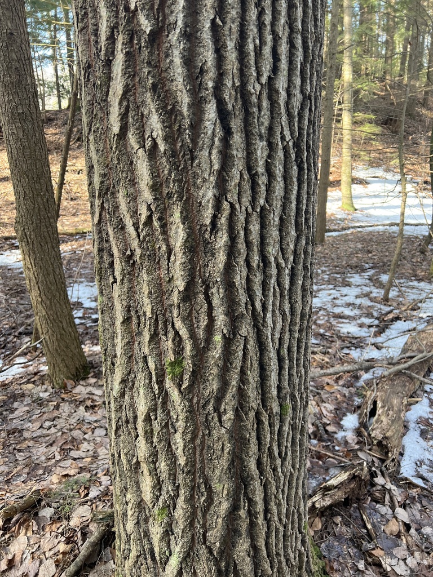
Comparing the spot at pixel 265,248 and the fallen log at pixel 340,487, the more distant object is the fallen log at pixel 340,487.
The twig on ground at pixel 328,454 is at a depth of two hundred twenty-one centimetres.
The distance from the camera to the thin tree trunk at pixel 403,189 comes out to four hundred eleven centimetres.
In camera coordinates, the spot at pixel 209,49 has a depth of one hundred fifteen centimetres.
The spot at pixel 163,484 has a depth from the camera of one hundred thirty centimetres.
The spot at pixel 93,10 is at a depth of one hundred eighteen centimetres.
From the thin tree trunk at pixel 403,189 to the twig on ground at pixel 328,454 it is two hundred sixty-six centimetres.
